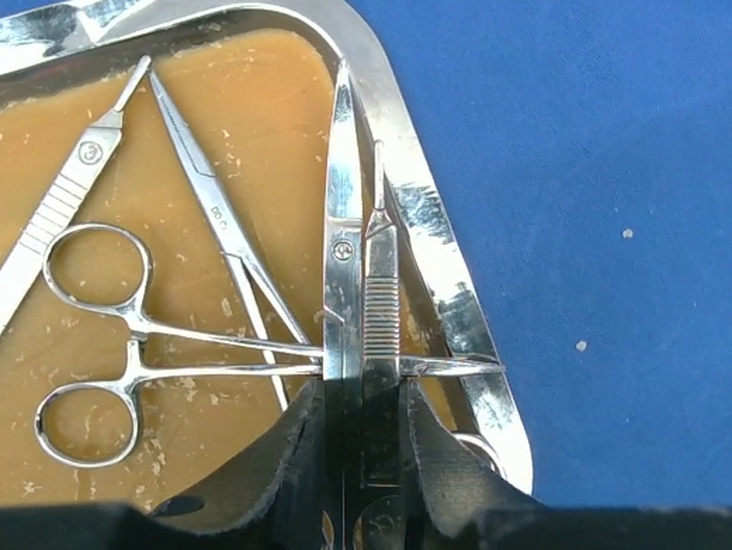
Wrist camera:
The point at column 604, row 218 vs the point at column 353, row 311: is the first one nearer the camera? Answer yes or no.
No
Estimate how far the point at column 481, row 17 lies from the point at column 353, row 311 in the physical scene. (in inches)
About 3.9 inches
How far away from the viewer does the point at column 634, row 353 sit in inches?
About 6.6 inches
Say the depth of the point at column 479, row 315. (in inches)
About 6.0 inches
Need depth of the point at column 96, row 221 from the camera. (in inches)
About 6.1 inches
